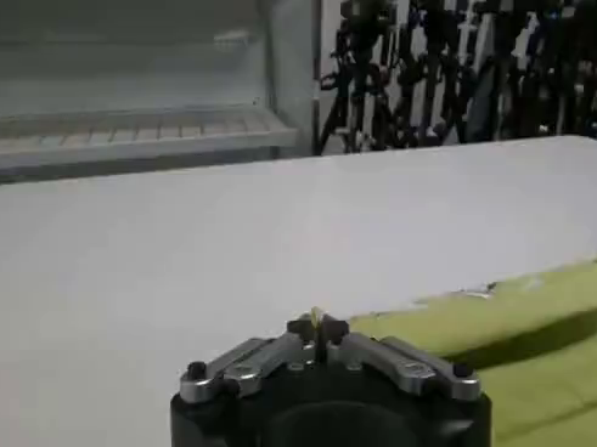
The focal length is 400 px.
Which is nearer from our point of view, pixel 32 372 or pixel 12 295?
pixel 32 372

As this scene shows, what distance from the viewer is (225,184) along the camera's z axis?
1.851ft

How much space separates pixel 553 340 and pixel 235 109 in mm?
1209

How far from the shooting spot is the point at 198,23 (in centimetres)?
125.2

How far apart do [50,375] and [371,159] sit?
1.788 ft

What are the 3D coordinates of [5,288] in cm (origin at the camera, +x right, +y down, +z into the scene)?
(-25.2, 5.6, 33.7)

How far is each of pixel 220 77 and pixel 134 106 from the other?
29.6 cm

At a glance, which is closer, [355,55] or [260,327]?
[260,327]

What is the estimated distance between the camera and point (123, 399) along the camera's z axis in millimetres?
238

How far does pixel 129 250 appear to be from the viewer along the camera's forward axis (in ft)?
1.306

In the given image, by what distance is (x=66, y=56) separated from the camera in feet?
3.862

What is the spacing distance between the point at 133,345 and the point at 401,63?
1224mm

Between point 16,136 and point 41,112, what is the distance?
0.745 feet

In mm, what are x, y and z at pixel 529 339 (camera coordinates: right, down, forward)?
(156, 78, 270)

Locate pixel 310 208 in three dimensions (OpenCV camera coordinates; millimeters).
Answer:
(15, -18, 492)

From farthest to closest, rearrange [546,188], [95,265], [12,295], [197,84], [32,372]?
[197,84], [546,188], [95,265], [12,295], [32,372]

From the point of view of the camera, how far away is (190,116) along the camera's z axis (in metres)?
1.229

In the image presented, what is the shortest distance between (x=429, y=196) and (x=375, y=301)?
253 millimetres

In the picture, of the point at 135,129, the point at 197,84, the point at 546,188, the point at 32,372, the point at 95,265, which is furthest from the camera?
the point at 197,84

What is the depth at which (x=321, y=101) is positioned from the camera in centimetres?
145.5

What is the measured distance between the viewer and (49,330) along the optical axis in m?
0.291

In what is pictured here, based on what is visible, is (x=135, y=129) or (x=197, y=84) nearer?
(x=135, y=129)

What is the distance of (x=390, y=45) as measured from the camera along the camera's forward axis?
1073 millimetres
